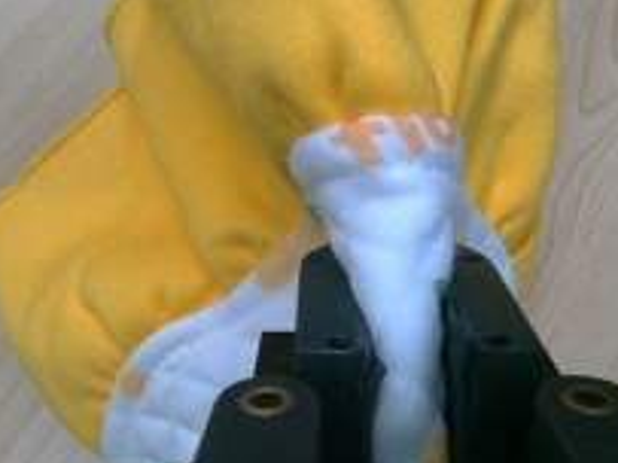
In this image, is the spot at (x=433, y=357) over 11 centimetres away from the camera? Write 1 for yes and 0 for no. 0
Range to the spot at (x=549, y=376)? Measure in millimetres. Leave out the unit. 75
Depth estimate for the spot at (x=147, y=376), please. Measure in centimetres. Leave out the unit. 13.7
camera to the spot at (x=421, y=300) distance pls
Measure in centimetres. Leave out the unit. 8.5
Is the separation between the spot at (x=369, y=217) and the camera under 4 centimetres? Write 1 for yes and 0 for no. 0
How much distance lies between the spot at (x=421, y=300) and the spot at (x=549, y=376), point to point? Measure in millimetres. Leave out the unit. 18
